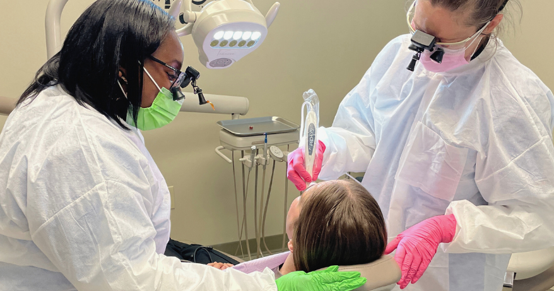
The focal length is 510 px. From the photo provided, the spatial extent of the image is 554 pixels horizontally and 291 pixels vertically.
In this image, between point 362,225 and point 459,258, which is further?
point 459,258

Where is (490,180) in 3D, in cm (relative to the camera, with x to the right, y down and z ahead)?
(49, 8, 115)

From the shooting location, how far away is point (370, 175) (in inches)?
55.8

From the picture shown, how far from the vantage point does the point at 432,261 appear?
4.11 ft

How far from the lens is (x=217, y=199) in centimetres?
276

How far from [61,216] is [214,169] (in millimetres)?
1894

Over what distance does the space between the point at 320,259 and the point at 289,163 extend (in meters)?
0.41

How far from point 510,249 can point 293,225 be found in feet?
1.63

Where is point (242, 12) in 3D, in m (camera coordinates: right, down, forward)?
(-0.07, -0.26, 0.98)

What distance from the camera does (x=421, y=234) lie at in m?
1.12

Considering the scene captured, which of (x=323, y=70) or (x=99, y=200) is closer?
(x=99, y=200)

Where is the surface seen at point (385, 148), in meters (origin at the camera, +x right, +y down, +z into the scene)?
(0.30, 0.01, 1.37)

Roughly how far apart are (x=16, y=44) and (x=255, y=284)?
180 cm

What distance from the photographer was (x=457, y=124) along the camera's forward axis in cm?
119

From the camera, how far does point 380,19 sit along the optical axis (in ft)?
9.11

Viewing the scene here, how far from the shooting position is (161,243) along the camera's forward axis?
1062 millimetres

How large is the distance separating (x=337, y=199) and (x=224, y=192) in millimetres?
1719

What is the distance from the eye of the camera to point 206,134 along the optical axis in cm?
262

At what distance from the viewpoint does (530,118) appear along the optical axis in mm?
1082

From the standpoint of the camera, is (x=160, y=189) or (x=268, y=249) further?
(x=268, y=249)

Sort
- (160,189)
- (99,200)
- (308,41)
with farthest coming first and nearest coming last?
(308,41) → (160,189) → (99,200)

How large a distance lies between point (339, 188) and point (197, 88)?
38cm

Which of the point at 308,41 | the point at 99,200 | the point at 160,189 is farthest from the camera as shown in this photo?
the point at 308,41
